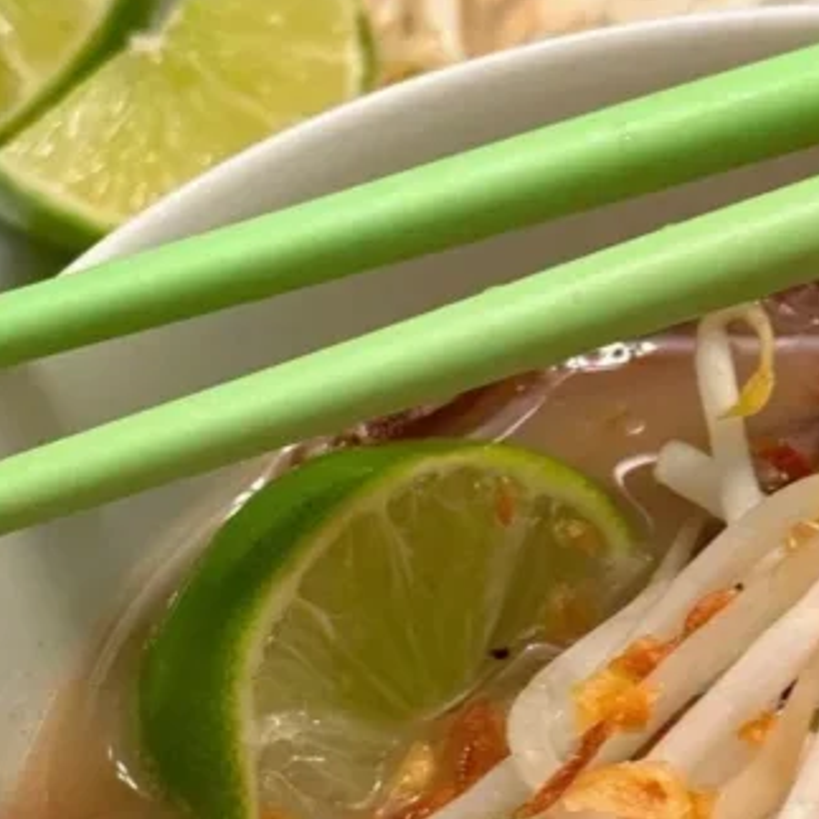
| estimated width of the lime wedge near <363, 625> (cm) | 2.7 |
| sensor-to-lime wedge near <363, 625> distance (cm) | 36.0 |
